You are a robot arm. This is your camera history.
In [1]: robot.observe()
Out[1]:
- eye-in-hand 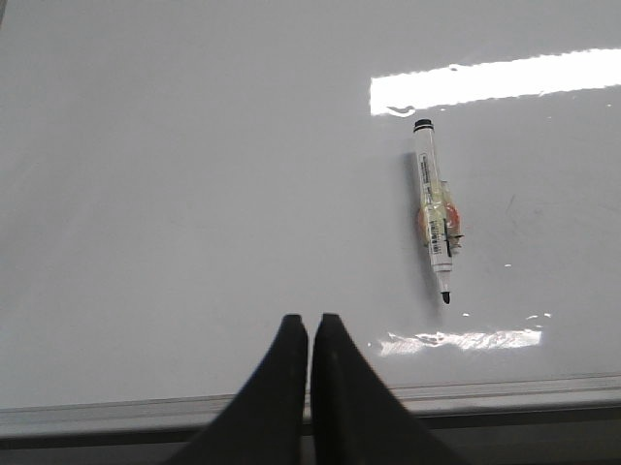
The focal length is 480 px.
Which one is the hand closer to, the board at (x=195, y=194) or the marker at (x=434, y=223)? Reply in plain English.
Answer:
The marker is nearer.
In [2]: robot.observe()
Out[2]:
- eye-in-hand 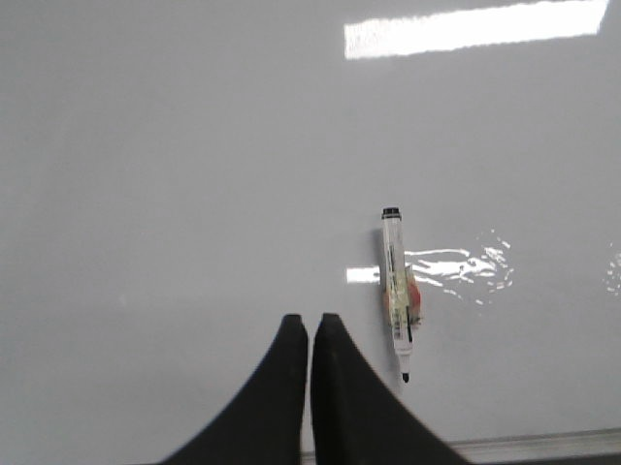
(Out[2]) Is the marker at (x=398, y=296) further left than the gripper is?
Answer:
Nope.
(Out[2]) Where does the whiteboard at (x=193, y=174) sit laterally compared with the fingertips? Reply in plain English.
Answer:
9.8 cm left.
